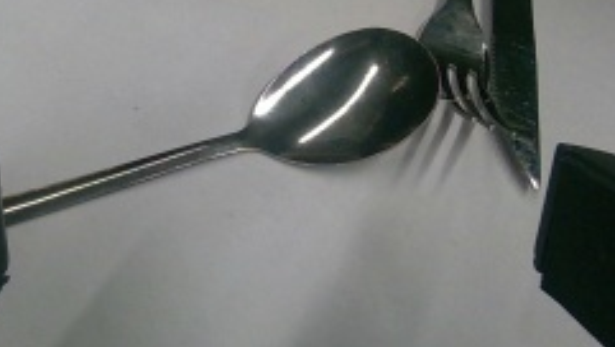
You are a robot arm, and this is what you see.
depth of the spot at (128, 236)
1: 16.8in 2: 9.2in 3: 5.0in
Answer: 3
depth of the spot at (167, 67)
1: 1.8in 2: 11.3in 3: 3.4in 4: 6.2in
Answer: 4
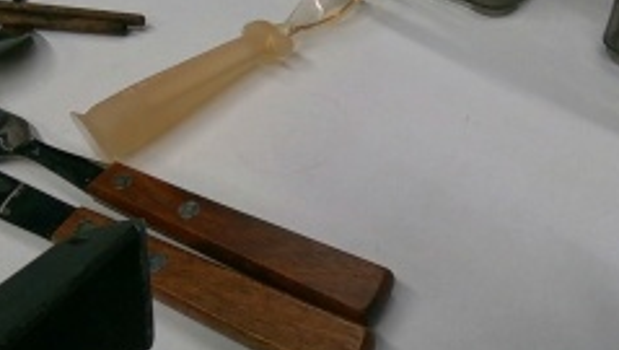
depth of the spot at (350, 317)
1: 24.5in 2: 11.4in 3: 5.3in
Answer: 3
depth of the spot at (617, 66)
1: 7.4in 2: 14.2in 3: 27.3in 4: 52.4in
Answer: 1
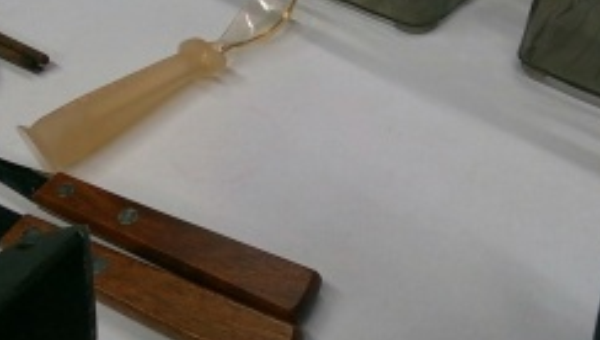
depth of the spot at (424, 8)
1: 18.7in 2: 8.8in
Answer: 2
depth of the spot at (510, 291)
1: 12.0in 2: 5.6in 3: 55.3in 4: 25.8in
Answer: 2
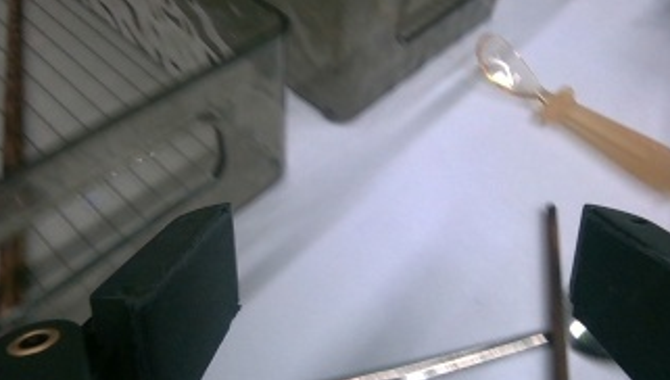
depth of the spot at (552, 339)
1: 10.5in 2: 6.7in
Answer: 2
depth of the spot at (654, 351)
1: 2.9in 2: 0.4in 3: 1.5in 4: 0.7in
Answer: 1
